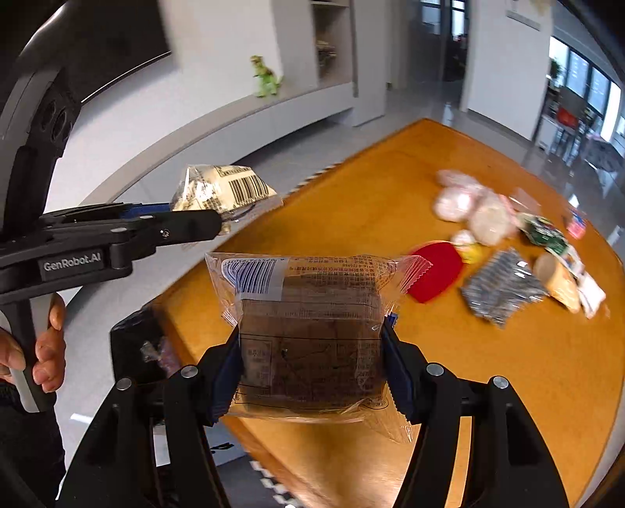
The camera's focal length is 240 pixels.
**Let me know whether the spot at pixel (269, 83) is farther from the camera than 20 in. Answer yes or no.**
yes

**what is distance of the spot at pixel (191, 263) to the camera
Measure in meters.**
0.849 m

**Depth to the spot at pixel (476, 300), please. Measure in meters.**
0.216 m

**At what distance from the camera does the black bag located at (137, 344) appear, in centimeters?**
54.5 cm

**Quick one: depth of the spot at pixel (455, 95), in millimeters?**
2065 mm

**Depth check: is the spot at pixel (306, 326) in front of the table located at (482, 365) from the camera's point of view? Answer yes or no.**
yes

